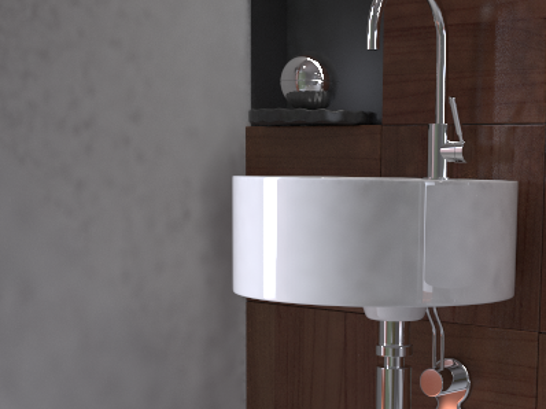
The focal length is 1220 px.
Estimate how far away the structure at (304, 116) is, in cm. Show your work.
Opposite edges: (248, 116), (376, 116)
Physical size ≈ 22.1 cm
Apparent size = 376 − 248 = 128 px
Distance from the camera = focal length × physical size / apparent size = 1220 × 22.1 / 128 = 210.6 cm
